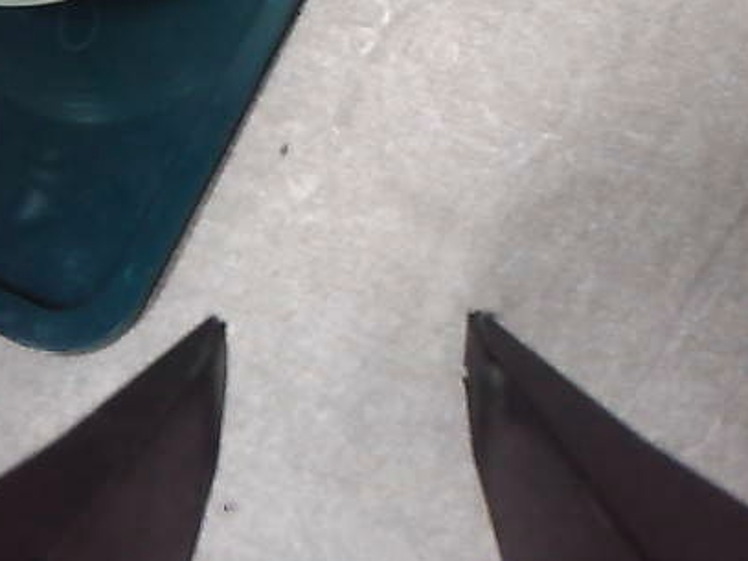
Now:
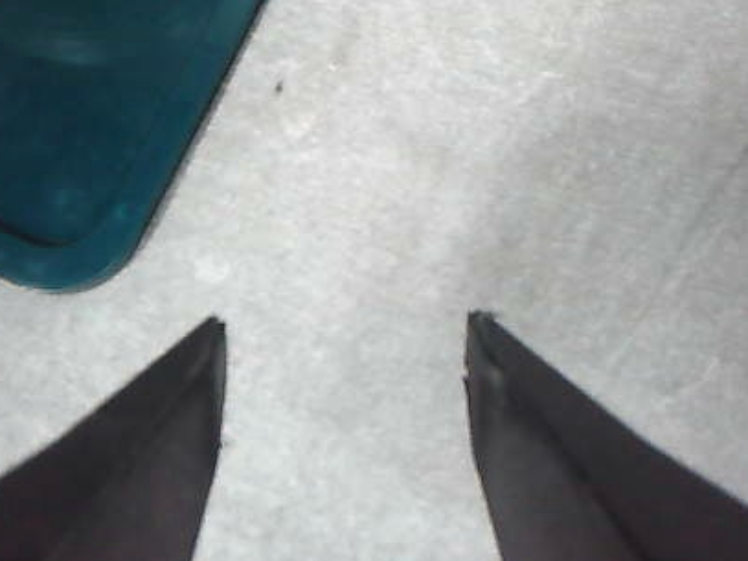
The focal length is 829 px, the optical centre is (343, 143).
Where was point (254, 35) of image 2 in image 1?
[260, 99]
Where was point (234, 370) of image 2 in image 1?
[239, 433]
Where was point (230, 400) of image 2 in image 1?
[233, 460]
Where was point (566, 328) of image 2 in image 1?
hidden
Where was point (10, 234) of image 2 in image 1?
[19, 295]
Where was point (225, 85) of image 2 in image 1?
[232, 147]
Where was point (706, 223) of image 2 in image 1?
[706, 283]
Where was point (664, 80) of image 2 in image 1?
[661, 141]
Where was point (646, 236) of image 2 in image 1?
[646, 296]
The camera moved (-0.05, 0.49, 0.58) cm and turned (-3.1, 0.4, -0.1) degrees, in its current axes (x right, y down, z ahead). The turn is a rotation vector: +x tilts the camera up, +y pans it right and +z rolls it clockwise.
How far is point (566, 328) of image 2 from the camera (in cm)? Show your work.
Match in image 1: hidden, so can't triangulate
Depth ≈ 24.2 cm
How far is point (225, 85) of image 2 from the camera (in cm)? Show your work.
Match in image 1: (232, 147)
Lens distortion: small
Without the rotation = (232, 147) rotated by (3.1, -0.4, 0.1) degrees = (226, 102)
Parallax in y = 102 - 85 = 17 px
Pixels from centre = 102 - 143 = -41 px
Depth = (focal length · move down - pixels from centre · move ahead) / parallax = (829 · 0.49 - (-41) · 0.58) / 17 = (406.21 - (-23.78)) / 17 = 429.99 / 17 = 25.3 cm
